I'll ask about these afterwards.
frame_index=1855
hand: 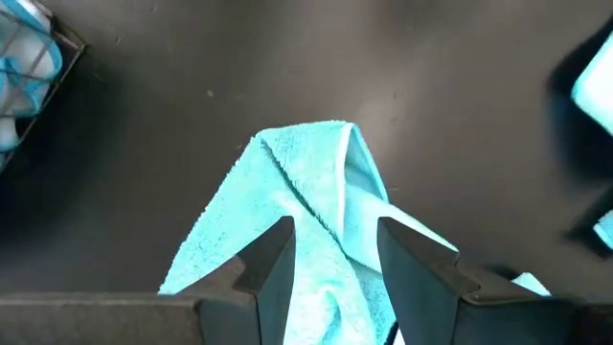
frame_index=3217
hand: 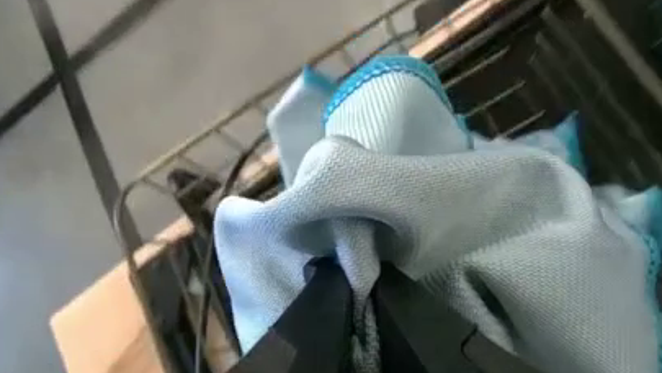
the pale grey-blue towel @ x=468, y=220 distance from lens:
10.9 cm
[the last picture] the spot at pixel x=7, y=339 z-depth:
156.6 cm
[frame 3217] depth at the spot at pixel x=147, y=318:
40.6 cm
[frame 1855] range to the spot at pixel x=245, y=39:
23.1 cm
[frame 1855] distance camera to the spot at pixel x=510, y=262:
25.2 cm
